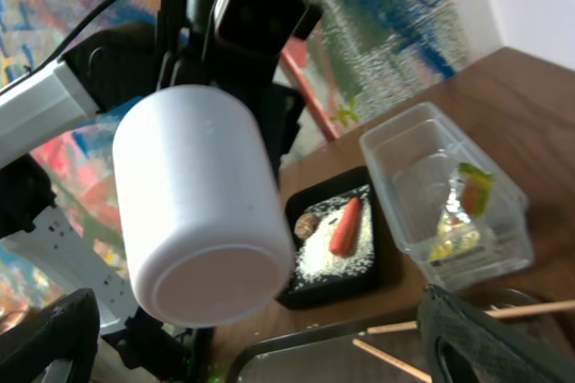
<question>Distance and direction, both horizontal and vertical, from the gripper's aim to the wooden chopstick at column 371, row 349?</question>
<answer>right 13.4cm / down 27.9cm</answer>
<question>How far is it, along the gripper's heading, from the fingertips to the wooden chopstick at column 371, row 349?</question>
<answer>22.9cm</answer>
